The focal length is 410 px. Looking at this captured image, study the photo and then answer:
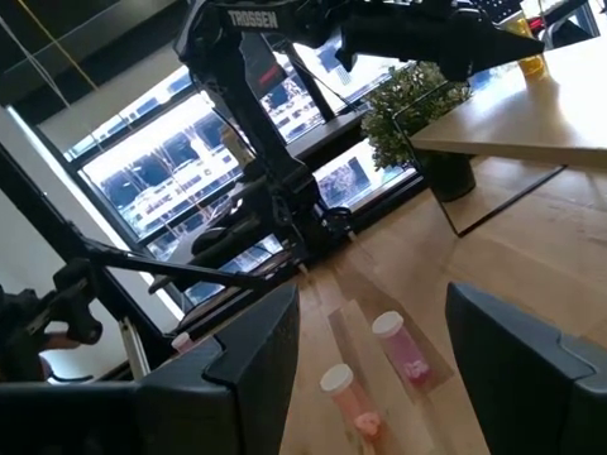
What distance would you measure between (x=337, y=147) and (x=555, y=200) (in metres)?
0.733

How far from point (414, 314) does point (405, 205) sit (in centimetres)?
34.9

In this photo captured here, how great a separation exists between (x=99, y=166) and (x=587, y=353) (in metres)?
3.917

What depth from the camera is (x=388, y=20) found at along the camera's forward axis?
457 mm

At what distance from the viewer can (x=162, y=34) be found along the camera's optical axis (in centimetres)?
337.7

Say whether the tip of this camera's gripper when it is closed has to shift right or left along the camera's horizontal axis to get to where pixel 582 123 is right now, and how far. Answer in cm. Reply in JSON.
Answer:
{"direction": "right", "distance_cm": 15.5}

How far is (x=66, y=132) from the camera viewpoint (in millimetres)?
3523

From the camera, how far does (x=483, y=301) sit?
0.087m

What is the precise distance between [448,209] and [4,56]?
12.950 feet

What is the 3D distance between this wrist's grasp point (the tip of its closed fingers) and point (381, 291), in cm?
43.4

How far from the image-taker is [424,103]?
55.4 centimetres

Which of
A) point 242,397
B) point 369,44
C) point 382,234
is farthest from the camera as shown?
point 382,234

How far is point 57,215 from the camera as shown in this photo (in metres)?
0.716

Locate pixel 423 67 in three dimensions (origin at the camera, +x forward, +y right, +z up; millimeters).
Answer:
(578, 173, 231)

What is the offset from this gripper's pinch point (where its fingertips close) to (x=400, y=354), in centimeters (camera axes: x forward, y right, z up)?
(23.9, 6.3, -9.1)

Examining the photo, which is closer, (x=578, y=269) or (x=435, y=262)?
(x=578, y=269)

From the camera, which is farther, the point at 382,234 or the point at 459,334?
the point at 382,234

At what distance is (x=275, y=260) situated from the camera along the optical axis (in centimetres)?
85.7

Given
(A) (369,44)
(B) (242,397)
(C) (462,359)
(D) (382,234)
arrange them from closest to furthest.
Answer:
(B) (242,397), (C) (462,359), (A) (369,44), (D) (382,234)

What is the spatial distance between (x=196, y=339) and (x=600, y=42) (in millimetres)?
754

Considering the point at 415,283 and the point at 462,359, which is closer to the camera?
the point at 462,359

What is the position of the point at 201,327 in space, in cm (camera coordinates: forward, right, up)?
(78.9, -18.8, -18.9)

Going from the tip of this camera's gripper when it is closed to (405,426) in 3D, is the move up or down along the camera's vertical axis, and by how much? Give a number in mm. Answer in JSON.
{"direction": "down", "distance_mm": 140}

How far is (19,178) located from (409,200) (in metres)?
0.656

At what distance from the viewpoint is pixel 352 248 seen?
725 millimetres

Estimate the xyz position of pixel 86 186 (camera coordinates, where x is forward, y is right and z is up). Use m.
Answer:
(3.581, -1.794, 0.342)

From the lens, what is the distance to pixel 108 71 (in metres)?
3.427
